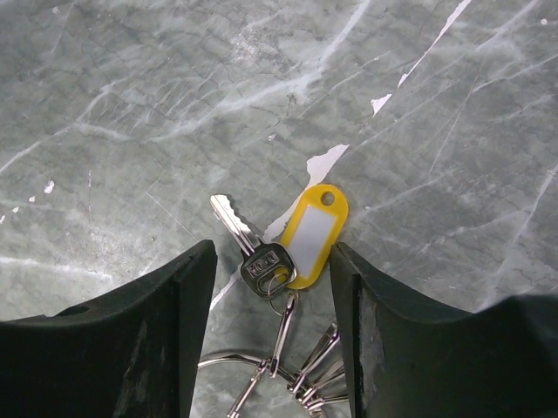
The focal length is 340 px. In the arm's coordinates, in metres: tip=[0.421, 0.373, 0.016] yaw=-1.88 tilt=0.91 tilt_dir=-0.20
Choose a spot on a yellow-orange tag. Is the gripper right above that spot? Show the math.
Yellow-orange tag: pixel (316, 222)
Spot straight below the gripper: (279, 244)
Error right in the picture ≈ 0.017 m
Error up in the picture ≈ 0.010 m
Picture right, in the arm's axes = (cos(yaw), sin(yaw)) = (cos(-1.88), sin(-1.88)) = (-0.304, -0.953)
Picture up, in the arm's axes = (-sin(yaw), cos(yaw)) = (0.953, -0.304)
Move = error right × picture right + error up × picture up = 0.017 × (-0.304, -0.953) + 0.010 × (0.953, -0.304) = (0.004, -0.019) m
Target = tip + move = (0.421, 0.373) + (0.004, -0.019) = (0.425, 0.354) m
Length of the move = √(0.004² + (-0.019)²) = 0.019 m
Lined up (within 0.02 m)? 0.019 < 0.02, so yes
